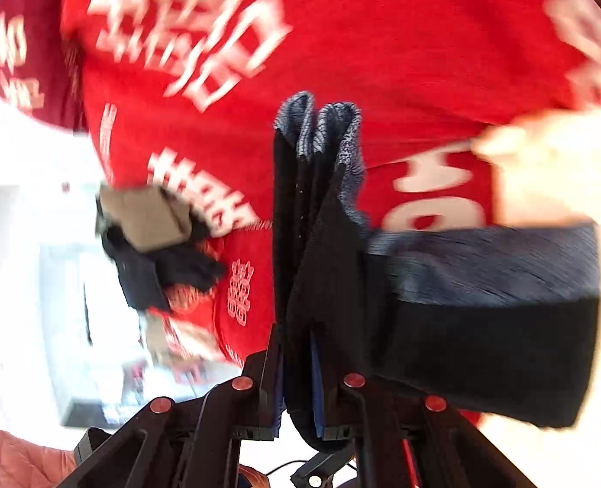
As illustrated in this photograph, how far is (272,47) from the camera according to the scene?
0.699 feet

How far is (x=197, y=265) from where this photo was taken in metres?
0.856

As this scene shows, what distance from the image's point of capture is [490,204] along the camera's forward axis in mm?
226

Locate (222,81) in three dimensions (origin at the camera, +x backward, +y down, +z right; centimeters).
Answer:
(-27.6, -20.2, -9.4)

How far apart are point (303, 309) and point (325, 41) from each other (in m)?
0.228

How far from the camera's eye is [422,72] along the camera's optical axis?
0.599 feet

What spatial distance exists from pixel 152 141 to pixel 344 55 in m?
0.411

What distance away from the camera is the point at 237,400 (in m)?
0.066

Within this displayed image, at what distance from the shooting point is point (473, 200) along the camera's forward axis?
0.806 ft

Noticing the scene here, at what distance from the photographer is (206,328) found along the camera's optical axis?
94.3 cm

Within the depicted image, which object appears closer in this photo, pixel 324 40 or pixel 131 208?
pixel 324 40

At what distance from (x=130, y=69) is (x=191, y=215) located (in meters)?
0.560

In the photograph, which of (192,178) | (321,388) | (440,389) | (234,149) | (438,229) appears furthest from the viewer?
(192,178)

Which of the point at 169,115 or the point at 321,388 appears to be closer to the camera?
the point at 321,388

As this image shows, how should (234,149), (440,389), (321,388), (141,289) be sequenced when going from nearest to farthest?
1. (321,388)
2. (440,389)
3. (234,149)
4. (141,289)

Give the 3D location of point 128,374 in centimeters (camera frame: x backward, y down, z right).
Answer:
(-305.8, 191.1, -258.4)

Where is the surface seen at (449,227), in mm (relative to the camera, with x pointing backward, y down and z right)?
(-268, -21, 167)

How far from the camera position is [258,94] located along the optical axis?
280mm

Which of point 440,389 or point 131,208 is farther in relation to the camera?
point 131,208

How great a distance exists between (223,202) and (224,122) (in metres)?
0.328

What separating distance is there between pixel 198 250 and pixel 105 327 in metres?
3.558

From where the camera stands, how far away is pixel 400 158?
0.330 m

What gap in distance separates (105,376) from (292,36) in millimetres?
4460
